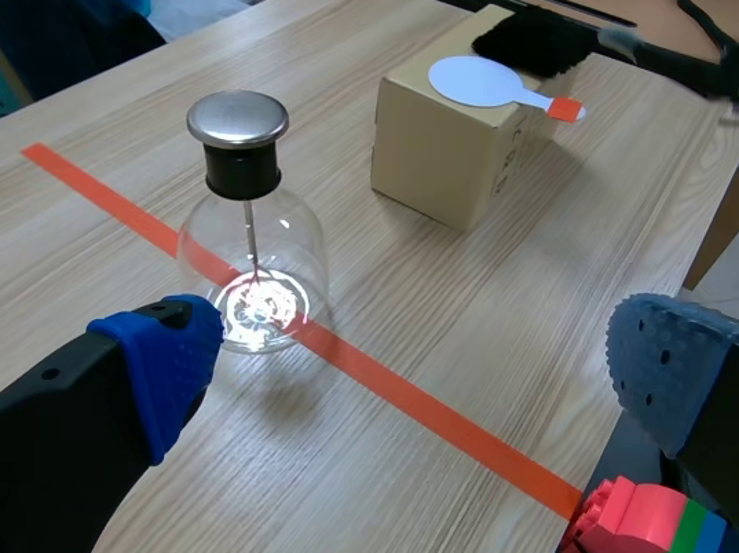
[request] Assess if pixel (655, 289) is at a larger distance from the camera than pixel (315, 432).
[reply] yes
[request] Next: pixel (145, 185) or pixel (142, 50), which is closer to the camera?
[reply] pixel (145, 185)
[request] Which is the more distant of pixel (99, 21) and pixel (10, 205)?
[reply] pixel (99, 21)
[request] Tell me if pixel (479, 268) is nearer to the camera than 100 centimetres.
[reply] yes
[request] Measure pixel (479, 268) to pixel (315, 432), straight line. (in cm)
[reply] 18.2
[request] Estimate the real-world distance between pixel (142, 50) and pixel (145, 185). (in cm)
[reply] 36.1
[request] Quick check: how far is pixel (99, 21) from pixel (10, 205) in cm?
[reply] 34.1
